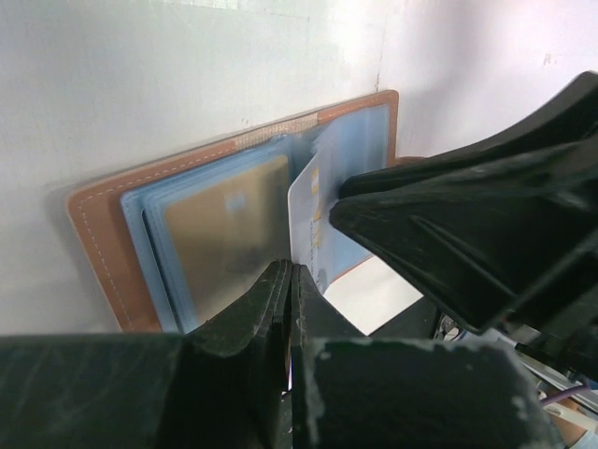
(1) Pick the farther one: the spot at (x=517, y=435) or the spot at (x=40, y=247).
Solution: spot at (x=40, y=247)
(2) How far away does the spot at (x=384, y=77) sit from the point where this was shot, in millimetres?
Solution: 183
(3) What is the true 3D distance from the spot at (x=109, y=224) to the spot at (x=241, y=73), in millimetres?
Solution: 69
